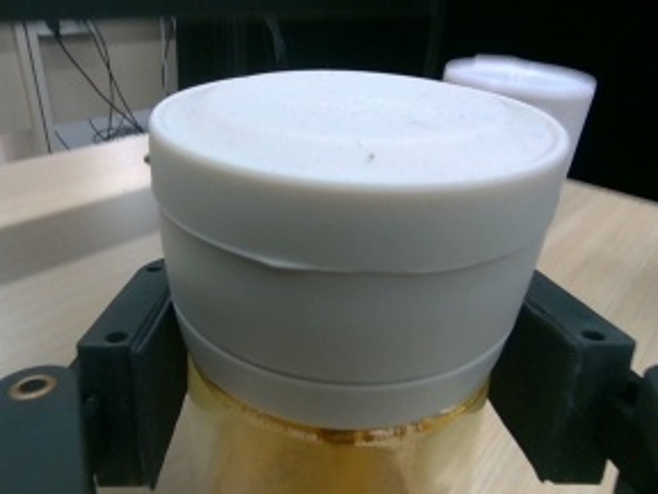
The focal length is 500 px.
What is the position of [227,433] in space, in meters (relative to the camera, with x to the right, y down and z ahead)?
(-0.015, 0.028, 0.073)

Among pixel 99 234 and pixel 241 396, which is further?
pixel 99 234

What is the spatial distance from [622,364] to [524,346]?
0.01 m

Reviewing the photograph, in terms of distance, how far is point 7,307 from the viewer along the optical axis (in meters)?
0.30

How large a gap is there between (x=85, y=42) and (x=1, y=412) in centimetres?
153.9

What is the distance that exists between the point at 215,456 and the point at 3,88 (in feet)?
4.71

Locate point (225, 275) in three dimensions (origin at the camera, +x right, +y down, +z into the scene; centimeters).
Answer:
(-1.3, 0.3, 5.9)

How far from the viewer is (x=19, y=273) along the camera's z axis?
337mm

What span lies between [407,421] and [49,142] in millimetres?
1499

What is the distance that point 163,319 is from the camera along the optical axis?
0.08m

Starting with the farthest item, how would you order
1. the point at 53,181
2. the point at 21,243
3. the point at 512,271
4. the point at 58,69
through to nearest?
the point at 58,69, the point at 53,181, the point at 21,243, the point at 512,271

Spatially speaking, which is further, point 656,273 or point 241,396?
point 656,273

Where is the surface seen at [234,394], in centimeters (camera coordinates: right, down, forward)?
(-1.4, 2.1, 6.9)

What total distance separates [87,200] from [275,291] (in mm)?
446

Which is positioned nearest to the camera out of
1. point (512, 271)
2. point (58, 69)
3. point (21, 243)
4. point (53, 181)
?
point (512, 271)

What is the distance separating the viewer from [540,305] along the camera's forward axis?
0.08m

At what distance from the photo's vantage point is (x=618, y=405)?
0.07 m

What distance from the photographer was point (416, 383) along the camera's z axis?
0.212ft

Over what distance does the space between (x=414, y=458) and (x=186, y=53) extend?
152.5 centimetres

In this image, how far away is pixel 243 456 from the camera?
0.07m

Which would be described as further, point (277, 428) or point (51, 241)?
point (51, 241)

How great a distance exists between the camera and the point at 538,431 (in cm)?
8.0

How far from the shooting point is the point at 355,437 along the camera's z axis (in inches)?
2.63
